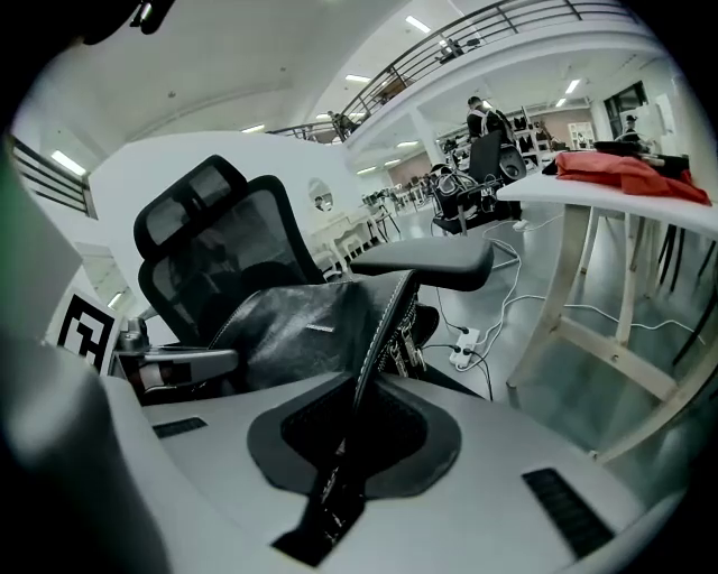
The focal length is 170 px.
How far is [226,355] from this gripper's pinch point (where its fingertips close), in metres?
0.13

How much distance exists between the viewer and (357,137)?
3632mm

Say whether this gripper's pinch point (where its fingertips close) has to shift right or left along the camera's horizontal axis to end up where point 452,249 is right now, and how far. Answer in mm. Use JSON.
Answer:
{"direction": "right", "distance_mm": 104}

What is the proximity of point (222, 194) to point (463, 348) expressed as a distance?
112.2 centimetres

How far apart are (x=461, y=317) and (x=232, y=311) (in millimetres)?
1099

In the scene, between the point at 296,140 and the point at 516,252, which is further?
the point at 296,140

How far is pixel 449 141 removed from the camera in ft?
8.83

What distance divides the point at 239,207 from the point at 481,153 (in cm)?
152.4

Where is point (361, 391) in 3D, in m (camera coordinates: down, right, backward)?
(0.061, 0.001, -0.089)

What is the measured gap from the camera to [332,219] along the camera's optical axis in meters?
2.54

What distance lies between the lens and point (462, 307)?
0.99m

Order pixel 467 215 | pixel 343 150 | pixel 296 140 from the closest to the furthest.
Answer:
pixel 467 215 < pixel 296 140 < pixel 343 150

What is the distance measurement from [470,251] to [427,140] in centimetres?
414.8

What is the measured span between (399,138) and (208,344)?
5332mm

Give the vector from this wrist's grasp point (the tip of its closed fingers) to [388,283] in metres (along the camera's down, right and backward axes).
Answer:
(-0.056, 0.027, -0.015)

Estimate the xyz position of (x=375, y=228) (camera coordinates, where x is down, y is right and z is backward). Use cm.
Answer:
(-105.1, 26.0, -291.2)

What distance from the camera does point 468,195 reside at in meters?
0.88

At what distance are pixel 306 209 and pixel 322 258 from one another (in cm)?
84.4

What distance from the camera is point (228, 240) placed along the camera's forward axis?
0.38 metres

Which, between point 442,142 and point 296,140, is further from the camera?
point 442,142

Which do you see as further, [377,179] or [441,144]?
[377,179]

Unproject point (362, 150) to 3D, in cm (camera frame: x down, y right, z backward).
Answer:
(-367.5, 6.1, -383.7)

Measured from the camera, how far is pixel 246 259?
393 mm

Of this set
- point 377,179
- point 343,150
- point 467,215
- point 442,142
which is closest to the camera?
point 467,215

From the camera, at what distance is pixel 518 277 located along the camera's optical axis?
918 mm

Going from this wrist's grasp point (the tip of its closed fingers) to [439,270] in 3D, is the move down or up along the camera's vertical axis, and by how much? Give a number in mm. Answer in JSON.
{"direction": "up", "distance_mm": 68}

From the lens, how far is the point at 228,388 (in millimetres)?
143
